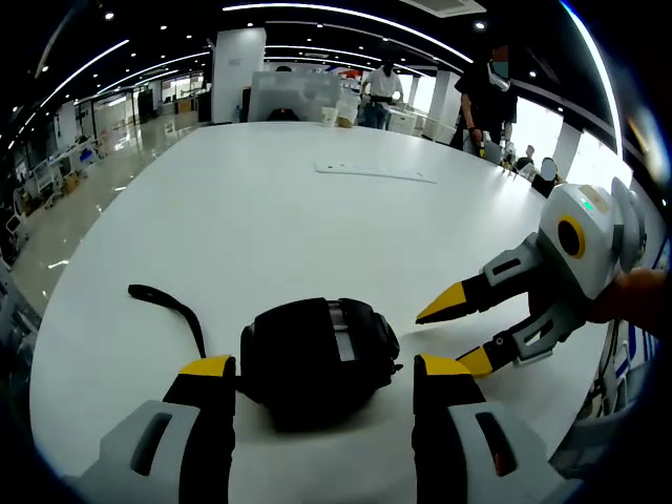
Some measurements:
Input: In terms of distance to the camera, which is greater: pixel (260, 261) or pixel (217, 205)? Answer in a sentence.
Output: I think pixel (217, 205).
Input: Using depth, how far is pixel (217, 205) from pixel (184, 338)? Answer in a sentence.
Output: My estimate is 21 centimetres.
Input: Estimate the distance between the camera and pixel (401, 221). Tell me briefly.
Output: Estimated at 33 centimetres.
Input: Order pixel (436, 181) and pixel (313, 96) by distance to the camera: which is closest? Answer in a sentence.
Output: Pixel (436, 181) sits closer.
